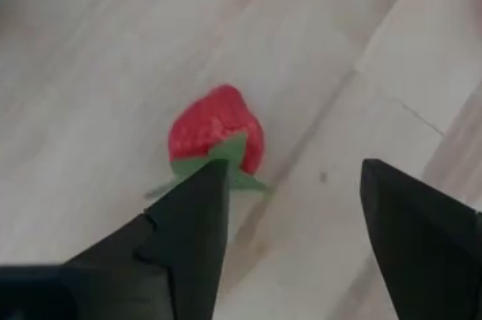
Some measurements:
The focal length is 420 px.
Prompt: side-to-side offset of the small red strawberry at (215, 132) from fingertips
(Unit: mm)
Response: About 24 mm left.

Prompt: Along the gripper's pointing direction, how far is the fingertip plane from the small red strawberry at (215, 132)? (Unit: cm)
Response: I'd say 2.3 cm.

